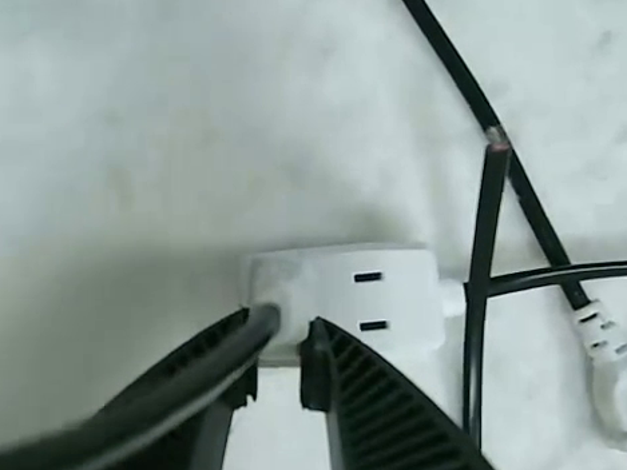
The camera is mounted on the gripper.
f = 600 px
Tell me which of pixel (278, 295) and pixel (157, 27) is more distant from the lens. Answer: Pixel (157, 27)
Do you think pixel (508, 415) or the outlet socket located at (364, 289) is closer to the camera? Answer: The outlet socket located at (364, 289)
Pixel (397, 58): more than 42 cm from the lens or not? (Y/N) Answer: N
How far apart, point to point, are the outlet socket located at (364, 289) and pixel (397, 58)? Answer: Roughly 7.1 cm
